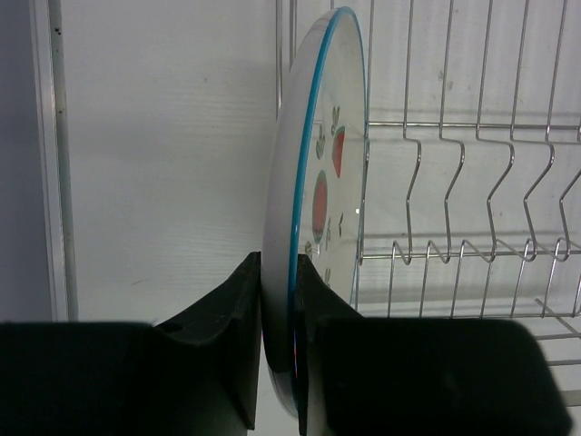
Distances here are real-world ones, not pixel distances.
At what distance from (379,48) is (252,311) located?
0.252 m

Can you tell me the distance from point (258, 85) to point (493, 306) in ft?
0.993

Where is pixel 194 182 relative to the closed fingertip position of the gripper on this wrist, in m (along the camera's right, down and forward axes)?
(-0.075, -0.050, 0.141)

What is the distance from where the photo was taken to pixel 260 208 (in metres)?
0.302

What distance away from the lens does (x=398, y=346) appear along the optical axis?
33 mm

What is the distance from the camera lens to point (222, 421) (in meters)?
0.073

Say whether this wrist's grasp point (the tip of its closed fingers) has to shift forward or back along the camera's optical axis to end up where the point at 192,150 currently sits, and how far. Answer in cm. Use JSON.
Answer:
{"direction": "forward", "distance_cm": 13.5}

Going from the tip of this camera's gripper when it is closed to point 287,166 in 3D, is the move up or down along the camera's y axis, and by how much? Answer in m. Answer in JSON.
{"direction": "up", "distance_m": 0.034}

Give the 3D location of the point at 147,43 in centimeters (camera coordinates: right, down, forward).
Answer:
(-10.9, -13.4, 26.2)

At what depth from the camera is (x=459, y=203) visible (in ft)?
1.041

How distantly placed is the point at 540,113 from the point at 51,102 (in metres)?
0.401

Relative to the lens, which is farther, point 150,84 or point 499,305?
point 499,305

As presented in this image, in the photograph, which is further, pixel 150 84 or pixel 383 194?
pixel 383 194

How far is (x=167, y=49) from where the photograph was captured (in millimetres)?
265

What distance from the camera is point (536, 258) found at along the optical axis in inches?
13.37

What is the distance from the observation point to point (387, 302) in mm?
334

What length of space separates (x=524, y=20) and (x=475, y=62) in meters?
0.049

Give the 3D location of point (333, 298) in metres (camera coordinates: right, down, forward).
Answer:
(0.011, 0.020, 0.095)

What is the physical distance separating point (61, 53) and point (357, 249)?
27.2 centimetres

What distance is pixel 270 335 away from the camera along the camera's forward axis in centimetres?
10.9

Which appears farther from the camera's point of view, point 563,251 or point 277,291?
point 563,251

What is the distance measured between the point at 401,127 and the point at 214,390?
0.279 metres

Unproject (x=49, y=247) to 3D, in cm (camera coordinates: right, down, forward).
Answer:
(-20.4, 2.1, 29.4)

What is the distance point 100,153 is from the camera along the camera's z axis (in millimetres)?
278

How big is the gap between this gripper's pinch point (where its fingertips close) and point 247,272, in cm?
3.2

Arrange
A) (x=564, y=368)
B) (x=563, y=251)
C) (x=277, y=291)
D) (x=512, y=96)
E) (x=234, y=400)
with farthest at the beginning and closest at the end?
(x=564, y=368) > (x=563, y=251) > (x=512, y=96) > (x=277, y=291) > (x=234, y=400)

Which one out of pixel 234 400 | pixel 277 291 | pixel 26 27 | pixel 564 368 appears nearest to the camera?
pixel 234 400
